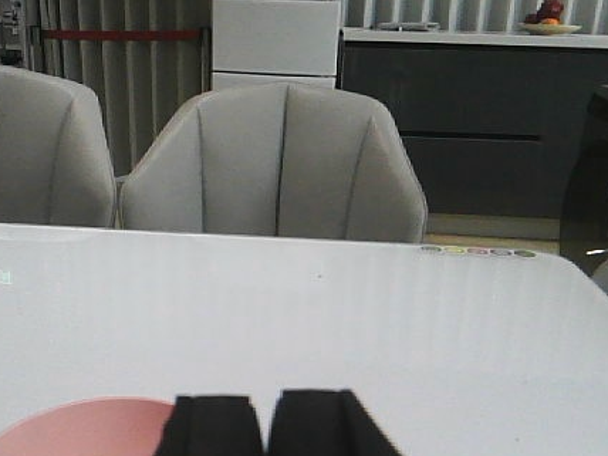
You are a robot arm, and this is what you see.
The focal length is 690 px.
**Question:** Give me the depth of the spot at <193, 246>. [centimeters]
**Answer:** 85.3 cm

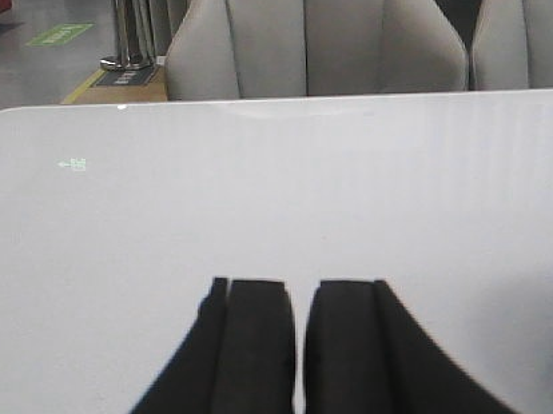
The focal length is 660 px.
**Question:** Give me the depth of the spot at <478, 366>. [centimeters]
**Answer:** 38.1 cm

